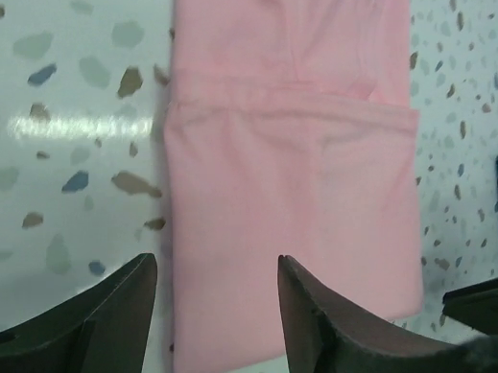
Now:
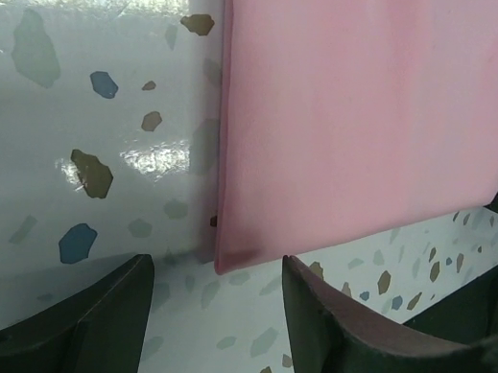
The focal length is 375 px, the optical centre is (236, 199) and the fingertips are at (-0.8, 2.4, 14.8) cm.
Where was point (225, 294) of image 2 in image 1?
out of view
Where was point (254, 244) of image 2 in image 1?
[201, 363]
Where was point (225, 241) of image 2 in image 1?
[180, 359]
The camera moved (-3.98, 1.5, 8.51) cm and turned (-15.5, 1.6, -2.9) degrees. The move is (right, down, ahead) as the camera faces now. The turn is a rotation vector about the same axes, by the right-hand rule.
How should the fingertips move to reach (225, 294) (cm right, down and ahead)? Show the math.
In image 1: out of view, so can't triangulate
Depth: about 18.1 cm
Right of the camera = (x - centre x) * depth / focal length = (225 - 236) * 18.1 / 375 = -0.5 cm
Down from the camera = (y - centre y) * depth / focal length = (294 - 199) * 18.1 / 375 = 4.6 cm
From the fingertips = (right, down, depth) - fingertips = (-0.5, 4.6, 18.1) - (-0.8, 2.4, 14.8) = (0.3, 2.2, 3.3) cm
If I closed now, would that point be between the fingertips? no
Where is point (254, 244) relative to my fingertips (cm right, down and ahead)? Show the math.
In image 1: (201, 363)
Lens distortion: small
With the camera's turn undone = (201, 363) rotated by (15.5, -1.6, 2.9) degrees = (188, 251)
Parallax in x = 188 - 254 = -66 px
Pixels from centre = 188 - 236 = -48 px
Depth = (focal length * move right - pixels from centre * move ahead) / parallax = (375 * (-3.98) - (-48) * 8.51) / (-66) = (-1492.5 - (-408.48)) / (-66) = -1084.02 / (-66) = 16.4 cm
Right of the camera = (x - centre x) * depth / focal length = (254 - 236) * 16.4 / 375 = 0.8 cm
Down from the camera = (y - centre y) * depth / focal length = (244 - 199) * 16.4 / 375 = 2.0 cm
From the fingertips = (right, down, depth) - fingertips = (0.8, 2.0, 16.4) - (-0.8, 2.4, 14.8) = (1.6, -0.4, 1.6) cm
If I closed now, would that point be between the fingertips? maybe
